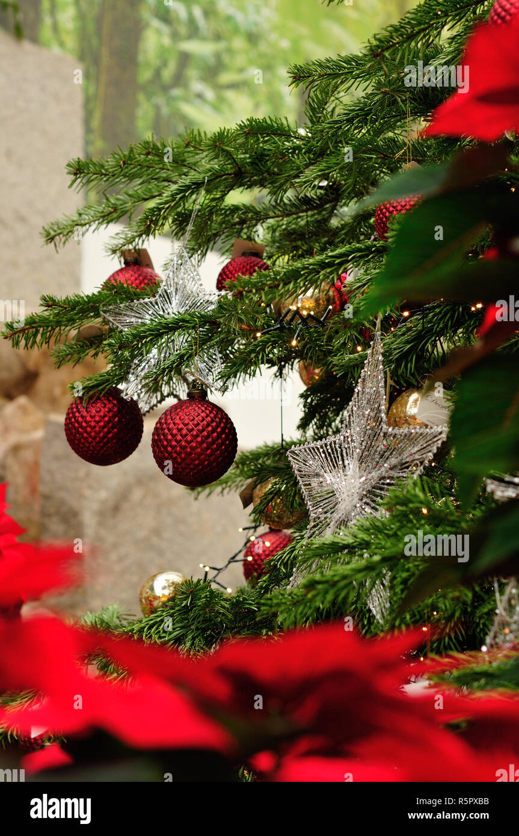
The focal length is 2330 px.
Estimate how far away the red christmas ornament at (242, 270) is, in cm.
252.4
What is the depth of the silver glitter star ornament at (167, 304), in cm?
240.6
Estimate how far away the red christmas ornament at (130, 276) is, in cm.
253.8
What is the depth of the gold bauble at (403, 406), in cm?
234.5
